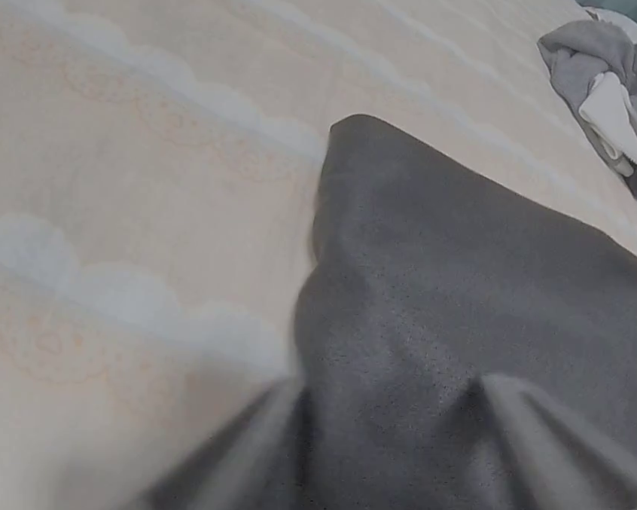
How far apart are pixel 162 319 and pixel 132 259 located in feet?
0.06

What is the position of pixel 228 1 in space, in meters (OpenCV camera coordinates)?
(-0.045, -0.112, 0.156)

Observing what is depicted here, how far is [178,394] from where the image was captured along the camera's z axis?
9.6 cm

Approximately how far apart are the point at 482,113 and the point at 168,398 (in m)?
0.23

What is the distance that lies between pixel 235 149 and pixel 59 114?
0.188ft

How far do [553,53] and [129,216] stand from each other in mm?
466

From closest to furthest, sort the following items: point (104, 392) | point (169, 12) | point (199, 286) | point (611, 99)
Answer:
point (104, 392) < point (199, 286) < point (169, 12) < point (611, 99)

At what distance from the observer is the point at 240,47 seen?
14.9cm

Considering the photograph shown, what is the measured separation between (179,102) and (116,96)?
0.070ft

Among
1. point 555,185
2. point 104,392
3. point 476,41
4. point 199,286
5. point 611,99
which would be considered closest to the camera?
point 104,392

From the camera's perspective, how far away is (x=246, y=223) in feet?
0.40

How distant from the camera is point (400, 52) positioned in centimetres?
20.6

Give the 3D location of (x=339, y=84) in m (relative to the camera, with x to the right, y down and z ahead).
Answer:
(0.008, -0.077, 0.168)

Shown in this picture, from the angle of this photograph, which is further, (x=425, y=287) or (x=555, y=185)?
(x=555, y=185)

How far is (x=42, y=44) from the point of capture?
4.26 inches

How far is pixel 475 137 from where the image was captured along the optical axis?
0.20 m

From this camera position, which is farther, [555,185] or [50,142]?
[555,185]

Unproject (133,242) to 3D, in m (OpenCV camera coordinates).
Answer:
(-0.050, -0.002, 0.105)

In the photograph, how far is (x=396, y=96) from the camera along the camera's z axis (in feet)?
0.61

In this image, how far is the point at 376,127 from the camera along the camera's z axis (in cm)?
14.3

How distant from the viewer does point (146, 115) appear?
11.9 cm

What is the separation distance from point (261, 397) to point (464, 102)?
0.20m

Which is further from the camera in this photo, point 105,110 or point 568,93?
point 568,93
